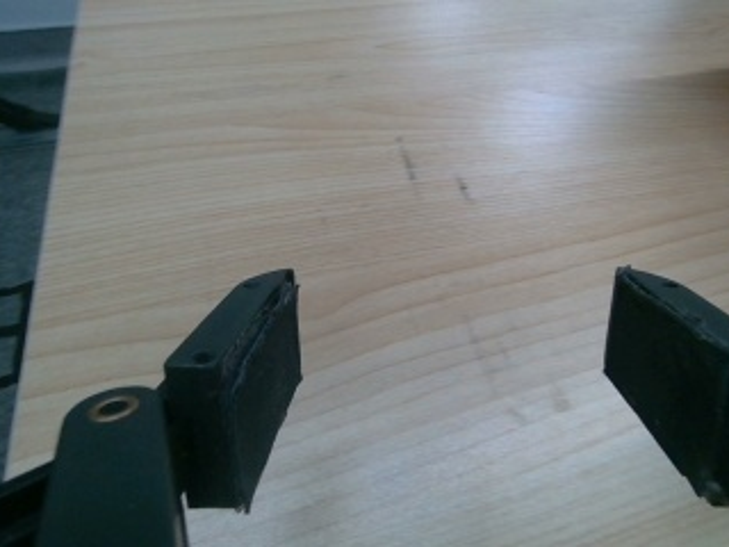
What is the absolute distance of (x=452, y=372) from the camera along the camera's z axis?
0.167m

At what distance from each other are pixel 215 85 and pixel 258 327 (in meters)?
0.213

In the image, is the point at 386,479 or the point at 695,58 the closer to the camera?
the point at 386,479

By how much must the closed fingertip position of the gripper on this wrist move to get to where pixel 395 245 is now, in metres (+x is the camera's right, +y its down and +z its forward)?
(-0.006, -0.019, 0.086)

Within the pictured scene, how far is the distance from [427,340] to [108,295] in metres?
0.116

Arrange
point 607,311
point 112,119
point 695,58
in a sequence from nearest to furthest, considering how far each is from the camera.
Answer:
1. point 607,311
2. point 112,119
3. point 695,58

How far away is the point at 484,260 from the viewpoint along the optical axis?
193mm

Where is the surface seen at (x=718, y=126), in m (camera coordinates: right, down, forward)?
(0.188, -0.078, 0.246)

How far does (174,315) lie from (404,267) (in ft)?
0.279

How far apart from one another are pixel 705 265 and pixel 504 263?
0.084 meters

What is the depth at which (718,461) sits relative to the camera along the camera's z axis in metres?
0.069

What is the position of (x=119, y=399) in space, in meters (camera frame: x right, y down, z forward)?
(-0.033, 0.017, 0.070)

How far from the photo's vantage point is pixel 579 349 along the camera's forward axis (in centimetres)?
17.0

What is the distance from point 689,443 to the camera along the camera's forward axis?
2.97 inches

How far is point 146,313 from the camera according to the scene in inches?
7.14

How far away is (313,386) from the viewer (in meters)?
0.165

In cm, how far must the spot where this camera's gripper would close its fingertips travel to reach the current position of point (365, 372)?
6.3

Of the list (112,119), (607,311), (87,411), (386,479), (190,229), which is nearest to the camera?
(87,411)

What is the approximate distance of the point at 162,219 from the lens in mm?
206

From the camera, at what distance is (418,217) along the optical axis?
20.7 centimetres

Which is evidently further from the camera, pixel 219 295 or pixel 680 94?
pixel 680 94

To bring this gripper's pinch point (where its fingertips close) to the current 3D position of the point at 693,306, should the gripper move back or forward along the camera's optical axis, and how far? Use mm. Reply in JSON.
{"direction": "back", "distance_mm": 32}

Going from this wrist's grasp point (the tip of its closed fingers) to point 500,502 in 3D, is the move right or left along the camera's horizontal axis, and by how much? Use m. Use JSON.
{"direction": "right", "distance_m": 0.021}

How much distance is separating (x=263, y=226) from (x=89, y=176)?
8.1 centimetres

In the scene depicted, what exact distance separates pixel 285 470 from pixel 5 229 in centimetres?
116.7

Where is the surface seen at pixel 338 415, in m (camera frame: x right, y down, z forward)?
(-0.008, 0.045, 0.159)
